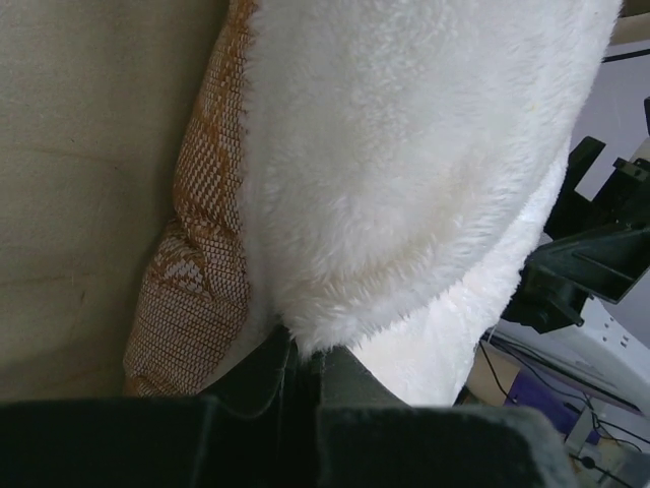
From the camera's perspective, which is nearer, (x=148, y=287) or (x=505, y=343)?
(x=148, y=287)

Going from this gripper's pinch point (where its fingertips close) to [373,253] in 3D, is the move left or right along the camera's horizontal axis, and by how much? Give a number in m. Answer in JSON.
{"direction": "right", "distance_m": 0.022}

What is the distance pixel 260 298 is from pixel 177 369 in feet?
0.153

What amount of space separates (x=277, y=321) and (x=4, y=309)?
0.089m

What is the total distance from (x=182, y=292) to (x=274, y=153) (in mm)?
60

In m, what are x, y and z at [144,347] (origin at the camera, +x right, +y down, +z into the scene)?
(-0.072, 0.038, 0.151)

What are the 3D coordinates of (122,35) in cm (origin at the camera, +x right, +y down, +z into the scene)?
(-6.7, -6.8, 12.5)

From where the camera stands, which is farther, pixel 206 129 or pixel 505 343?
pixel 505 343

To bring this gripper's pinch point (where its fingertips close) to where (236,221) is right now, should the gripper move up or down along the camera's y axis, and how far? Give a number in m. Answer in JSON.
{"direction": "up", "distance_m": 0.033}

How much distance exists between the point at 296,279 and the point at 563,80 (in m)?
0.134

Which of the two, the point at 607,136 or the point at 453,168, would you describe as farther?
the point at 607,136

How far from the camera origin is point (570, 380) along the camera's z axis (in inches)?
31.68

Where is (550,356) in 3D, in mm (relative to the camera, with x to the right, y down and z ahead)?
(461, 229, 824)

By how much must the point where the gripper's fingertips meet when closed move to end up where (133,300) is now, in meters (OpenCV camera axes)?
(-0.074, -0.002, 0.016)

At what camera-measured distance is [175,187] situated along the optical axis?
14.9cm

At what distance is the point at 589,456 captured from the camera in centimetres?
82.2

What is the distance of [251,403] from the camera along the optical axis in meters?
0.065

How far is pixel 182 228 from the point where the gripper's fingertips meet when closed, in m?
0.058

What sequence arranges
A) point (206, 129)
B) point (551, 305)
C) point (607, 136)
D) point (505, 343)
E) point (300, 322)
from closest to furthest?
point (300, 322), point (206, 129), point (551, 305), point (607, 136), point (505, 343)

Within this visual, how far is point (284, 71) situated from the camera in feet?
0.408

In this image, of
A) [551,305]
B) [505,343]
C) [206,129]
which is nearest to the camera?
[206,129]

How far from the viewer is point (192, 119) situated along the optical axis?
14.4 centimetres

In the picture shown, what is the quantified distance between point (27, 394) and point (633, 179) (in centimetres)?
43.4

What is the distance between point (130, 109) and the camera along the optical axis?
13.5 cm

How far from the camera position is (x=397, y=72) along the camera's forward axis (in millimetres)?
129

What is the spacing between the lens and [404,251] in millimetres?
133

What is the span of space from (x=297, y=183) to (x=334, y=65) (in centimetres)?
3.9
